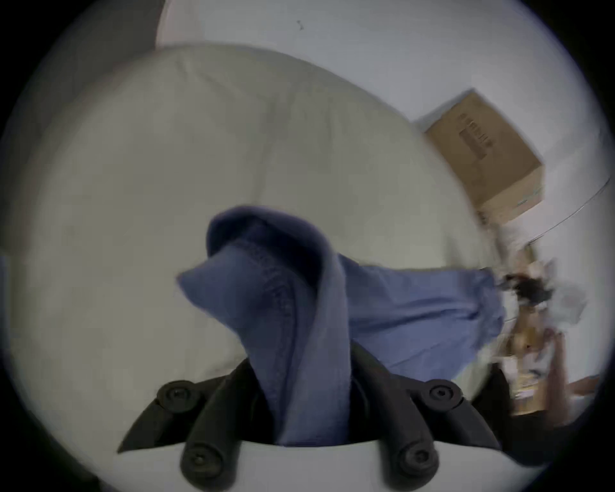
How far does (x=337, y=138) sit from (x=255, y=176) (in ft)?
0.634

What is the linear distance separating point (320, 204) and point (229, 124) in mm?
175

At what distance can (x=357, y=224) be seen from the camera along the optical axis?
0.220 meters

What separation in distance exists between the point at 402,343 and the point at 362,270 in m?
0.104

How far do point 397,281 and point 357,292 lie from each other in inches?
2.77

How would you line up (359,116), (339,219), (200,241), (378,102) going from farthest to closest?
(378,102), (359,116), (339,219), (200,241)

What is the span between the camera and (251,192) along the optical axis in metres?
0.179

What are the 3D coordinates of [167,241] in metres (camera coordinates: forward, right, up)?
(0.129, -0.123, 0.005)

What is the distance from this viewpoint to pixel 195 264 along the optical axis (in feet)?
0.438

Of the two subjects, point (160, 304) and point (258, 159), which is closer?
point (160, 304)

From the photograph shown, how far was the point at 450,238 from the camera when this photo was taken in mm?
333

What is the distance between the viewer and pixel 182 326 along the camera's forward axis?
0.112 m

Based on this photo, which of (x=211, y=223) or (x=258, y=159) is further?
(x=258, y=159)

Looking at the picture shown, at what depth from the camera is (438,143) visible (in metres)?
0.772

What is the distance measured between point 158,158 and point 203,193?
8.6 cm

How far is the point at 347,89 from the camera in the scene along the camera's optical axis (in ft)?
1.729

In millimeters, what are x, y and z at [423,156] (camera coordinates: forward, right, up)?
(520, 421, 330)

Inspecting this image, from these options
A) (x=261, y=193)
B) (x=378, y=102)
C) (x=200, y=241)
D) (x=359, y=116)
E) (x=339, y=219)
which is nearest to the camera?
(x=200, y=241)

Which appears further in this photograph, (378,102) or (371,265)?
(378,102)

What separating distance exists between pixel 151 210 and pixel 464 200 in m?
0.950

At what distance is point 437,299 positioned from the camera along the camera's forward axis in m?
0.227

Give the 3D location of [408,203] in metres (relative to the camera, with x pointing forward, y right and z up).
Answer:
(0.300, 0.188, 0.080)

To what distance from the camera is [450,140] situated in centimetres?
69.3
